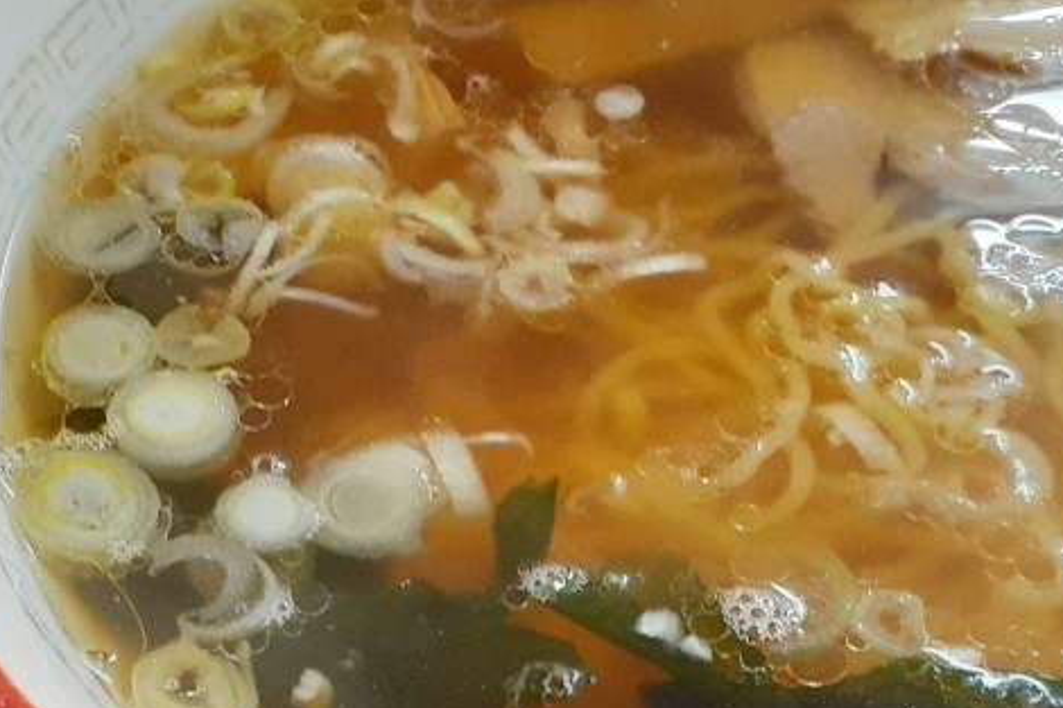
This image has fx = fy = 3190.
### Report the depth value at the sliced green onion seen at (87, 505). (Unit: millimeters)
356 mm.

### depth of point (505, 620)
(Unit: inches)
14.1 in.

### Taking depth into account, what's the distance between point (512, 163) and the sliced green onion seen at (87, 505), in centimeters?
8.2 cm.

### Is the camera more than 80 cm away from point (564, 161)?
No.

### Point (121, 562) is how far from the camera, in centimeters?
35.4 cm.

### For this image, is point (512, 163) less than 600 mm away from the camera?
Yes.

